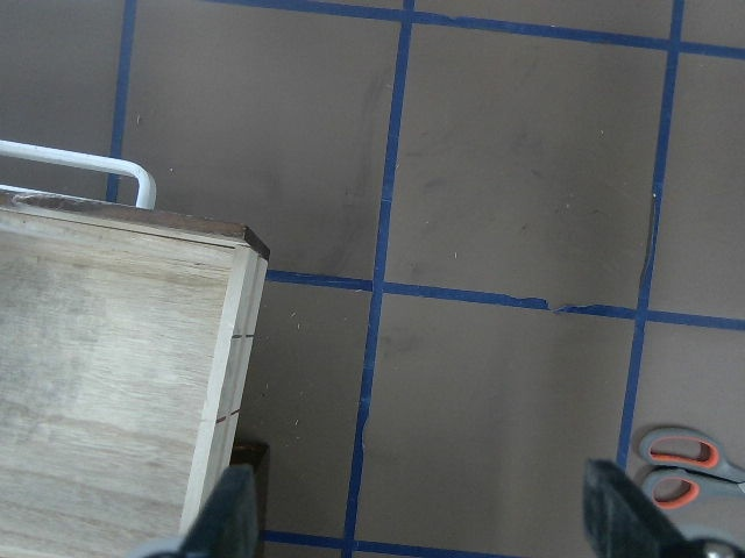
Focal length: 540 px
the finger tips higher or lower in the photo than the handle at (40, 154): Lower.
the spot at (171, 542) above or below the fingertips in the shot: Below.
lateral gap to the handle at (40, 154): Left by 23.9 centimeters.
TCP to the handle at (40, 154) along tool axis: 21.3 centimeters.
